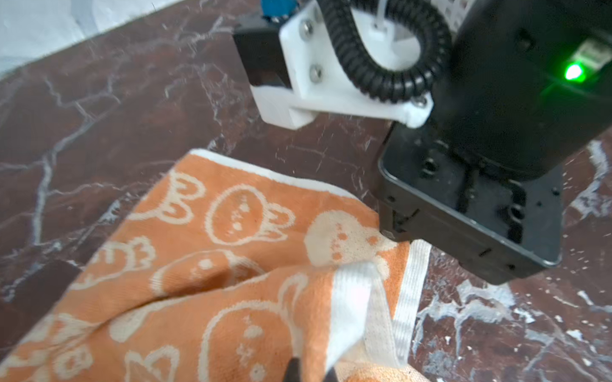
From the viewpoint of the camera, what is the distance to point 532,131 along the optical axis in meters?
0.09

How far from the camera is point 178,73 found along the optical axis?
1.019ft

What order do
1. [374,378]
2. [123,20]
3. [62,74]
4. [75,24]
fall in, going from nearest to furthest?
1. [374,378]
2. [62,74]
3. [75,24]
4. [123,20]

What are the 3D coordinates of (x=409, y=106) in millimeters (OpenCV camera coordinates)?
(37, -28, 104)

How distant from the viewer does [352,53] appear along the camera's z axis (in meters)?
0.10

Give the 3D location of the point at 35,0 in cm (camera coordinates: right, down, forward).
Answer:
(-29.0, -19.0, 33.0)

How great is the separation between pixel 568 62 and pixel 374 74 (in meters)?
0.05

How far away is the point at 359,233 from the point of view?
0.21 m

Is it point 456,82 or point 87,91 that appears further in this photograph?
point 87,91

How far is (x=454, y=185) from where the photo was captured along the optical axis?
0.323 feet

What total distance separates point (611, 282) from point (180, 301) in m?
0.30

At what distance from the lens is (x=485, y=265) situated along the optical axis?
10.2cm

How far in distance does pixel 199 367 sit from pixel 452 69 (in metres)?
0.18

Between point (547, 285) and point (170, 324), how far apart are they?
0.26 meters

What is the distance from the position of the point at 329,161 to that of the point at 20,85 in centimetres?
32.4

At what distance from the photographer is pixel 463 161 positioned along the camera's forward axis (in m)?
0.10

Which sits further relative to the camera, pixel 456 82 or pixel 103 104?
pixel 103 104

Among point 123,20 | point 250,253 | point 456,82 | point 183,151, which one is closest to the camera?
point 456,82

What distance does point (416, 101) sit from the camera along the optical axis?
4.14 inches

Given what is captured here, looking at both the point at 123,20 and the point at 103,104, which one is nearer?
the point at 103,104

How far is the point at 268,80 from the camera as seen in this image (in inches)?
5.54

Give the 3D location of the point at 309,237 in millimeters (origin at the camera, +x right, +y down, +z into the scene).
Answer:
(3, 34, 214)

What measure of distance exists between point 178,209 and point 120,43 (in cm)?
22.8
